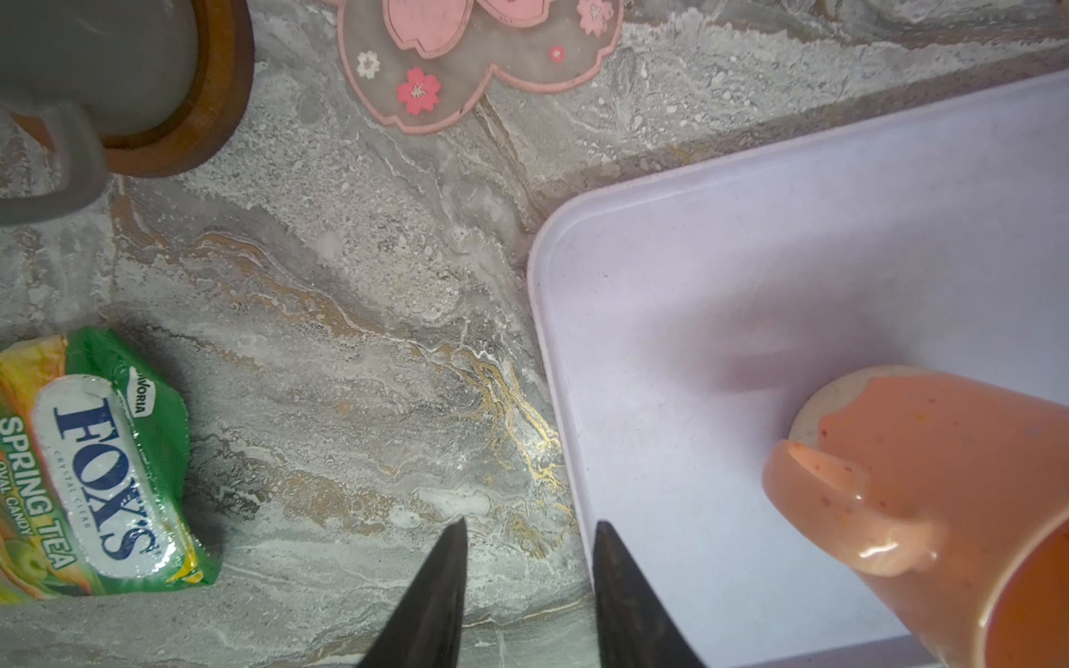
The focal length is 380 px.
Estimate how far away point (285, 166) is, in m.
0.17
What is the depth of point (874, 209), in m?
0.17
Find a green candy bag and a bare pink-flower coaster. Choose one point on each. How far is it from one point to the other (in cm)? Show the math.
Green candy bag: pixel (94, 421), depth ~ 17.1 cm
Bare pink-flower coaster: pixel (425, 52), depth ~ 15.8 cm
Difference in the image plane ~ 21.5 cm
Depth difference = 17.1 - 15.8 = 1.3 cm
Total distance = sqrt(difference in the image plane**2 + depth difference**2) = sqrt(21.5**2 + 1.3**2) = 21.5 cm
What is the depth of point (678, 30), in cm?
15.9
